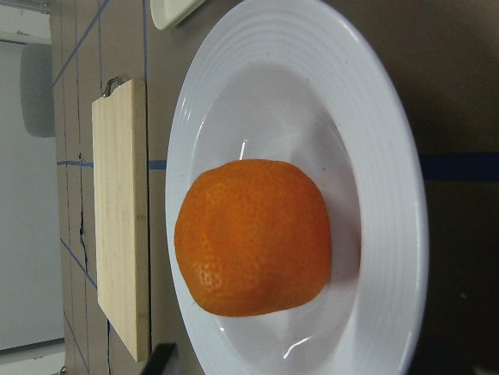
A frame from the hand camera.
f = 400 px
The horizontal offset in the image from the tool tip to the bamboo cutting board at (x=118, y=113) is 198 millimetres left.
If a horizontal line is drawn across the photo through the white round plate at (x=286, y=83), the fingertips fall below it.
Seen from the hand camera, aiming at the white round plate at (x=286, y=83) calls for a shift up.
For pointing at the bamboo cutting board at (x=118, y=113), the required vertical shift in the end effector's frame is up.
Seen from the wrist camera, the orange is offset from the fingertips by 17 millimetres left.
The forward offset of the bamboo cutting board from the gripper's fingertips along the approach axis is 349 millimetres.
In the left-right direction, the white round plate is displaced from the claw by 3 millimetres left.
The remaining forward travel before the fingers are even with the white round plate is 43 millimetres.
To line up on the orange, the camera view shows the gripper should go up.
